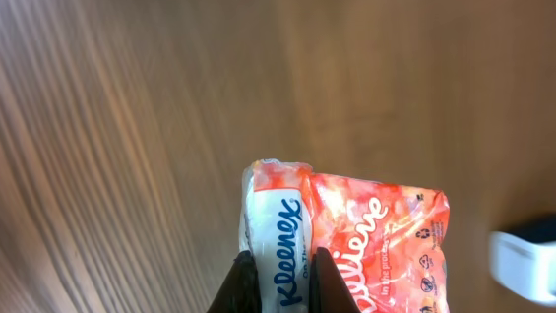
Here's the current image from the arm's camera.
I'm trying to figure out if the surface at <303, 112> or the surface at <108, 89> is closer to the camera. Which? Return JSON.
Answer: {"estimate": "surface at <108, 89>"}
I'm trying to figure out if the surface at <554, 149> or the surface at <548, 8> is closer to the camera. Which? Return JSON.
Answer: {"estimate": "surface at <548, 8>"}
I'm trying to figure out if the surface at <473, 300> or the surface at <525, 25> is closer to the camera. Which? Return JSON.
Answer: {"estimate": "surface at <525, 25>"}
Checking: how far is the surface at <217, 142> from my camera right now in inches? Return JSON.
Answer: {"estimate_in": 11}
